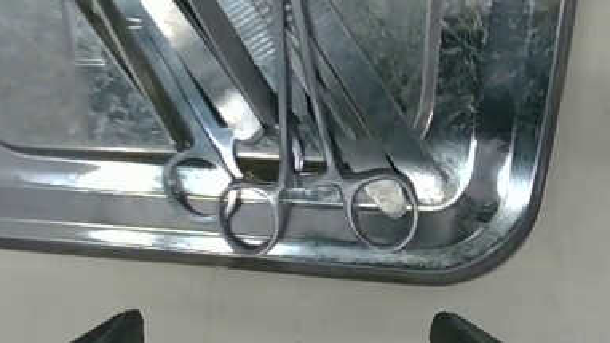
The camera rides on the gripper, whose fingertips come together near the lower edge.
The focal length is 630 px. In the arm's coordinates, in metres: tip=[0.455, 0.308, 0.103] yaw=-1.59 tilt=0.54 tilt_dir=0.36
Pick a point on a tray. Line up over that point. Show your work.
Tray: pixel (11, 137)
Where the gripper would land: (340, 217)
Error right in the image ≈ -0.127 m
Error up in the image ≈ 0.025 m
Image right, in the arm's axes = (cos(yaw), sin(yaw)) = (cos(-1.59), sin(-1.59)) = (-0.019, -1.000)
Image up, in the arm's axes = (-sin(yaw), cos(yaw)) = (1.000, -0.019)
Move = error right · image right + error up · image up = -0.127 · (-0.019, -1.000) + 0.025 · (1.000, -0.019) = (0.027, 0.127) m
New position = tip + move = (0.455, 0.308) + (0.027, 0.127) = (0.482, 0.435) m
Distance to move = √(0.027² + 0.127²) = 0.130 m
Lined up to begin with (within 0.02 m)? 0.130 ≥ 0.02, so no
